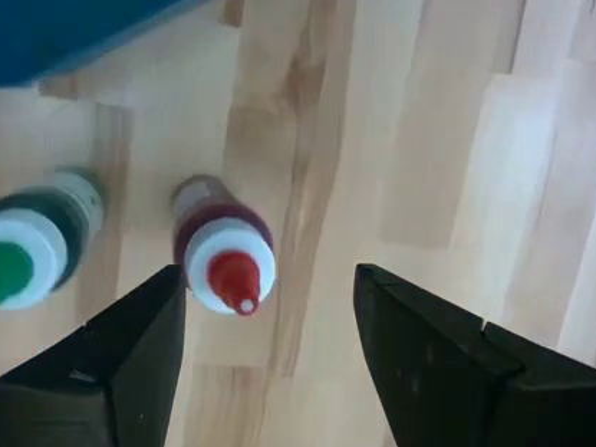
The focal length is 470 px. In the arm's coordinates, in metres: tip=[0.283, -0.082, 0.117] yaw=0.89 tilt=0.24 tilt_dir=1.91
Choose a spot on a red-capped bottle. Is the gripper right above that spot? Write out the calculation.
Red-capped bottle: at (224, 239)
Where the gripper would land: (259, 259)
Gap right in the image ≈ -0.009 m
Gap up in the image ≈ 0.005 m
Image right, in the arm's axes = (cos(yaw), sin(yaw)) = (cos(0.89), sin(0.89)) = (0.629, 0.777)
Image up, in the arm's axes = (-sin(yaw), cos(yaw)) = (-0.777, 0.629)
Move = gap right * image right + gap up * image up = -0.009 * (0.629, 0.777) + 0.005 * (-0.777, 0.629) = (-0.010, -0.004) m
Target = tip + move = (0.283, -0.082) + (-0.010, -0.004) = (0.273, -0.086) m
Distance to move = sqrt((-0.010)^2 + (-0.004)^2) = 0.011 m
Lined up (within 0.02 m)? 0.011 < 0.02, so yes
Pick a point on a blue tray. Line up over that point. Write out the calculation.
Blue tray: at (23, 13)
Where the gripper would land: (259, 259)
Gap right in the image ≈ -0.088 m
Gap up in the image ≈ 0.088 m
Image right, in the arm's axes = (cos(yaw), sin(yaw)) = (cos(0.89), sin(0.89)) = (0.629, 0.777)
Image up, in the arm's axes = (-sin(yaw), cos(yaw)) = (-0.777, 0.629)
Move = gap right * image right + gap up * image up = -0.088 * (0.629, 0.777) + 0.088 * (-0.777, 0.629) = (-0.124, -0.013) m
Target = tip + move = (0.283, -0.082) + (-0.124, -0.013) = (0.159, -0.095) m
Distance to move = sqrt((-0.124)^2 + (-0.013)^2) = 0.125 m
Lined up to begin with (within 0.02 m)? 0.125 >= 0.02, so no
